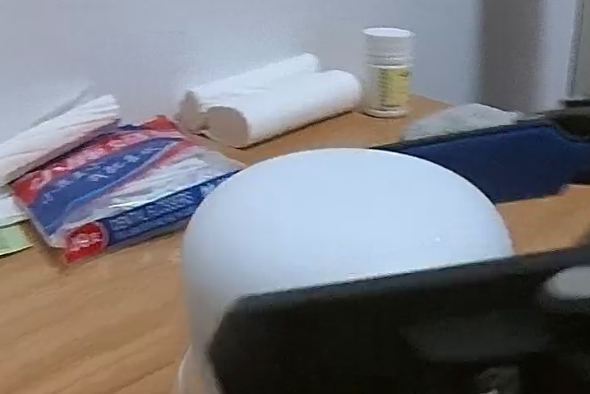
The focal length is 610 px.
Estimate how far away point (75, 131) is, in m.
0.366
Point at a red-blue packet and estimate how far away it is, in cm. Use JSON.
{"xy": [117, 189], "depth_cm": 31.0}
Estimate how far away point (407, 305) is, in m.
0.078
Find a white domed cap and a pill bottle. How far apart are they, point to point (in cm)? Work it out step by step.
White domed cap: at (347, 222), depth ≈ 9.5 cm
Pill bottle: at (388, 70), depth ≈ 46.8 cm
Offset in the image plane ≈ 15.3 cm
Depth offset = 46.8 − 9.5 = 37.3 cm
Straight-line distance = √(offset in the image plane² + depth offset²) = √(15.3² + 37.3²) = 40.3 cm
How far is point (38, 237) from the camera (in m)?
0.313
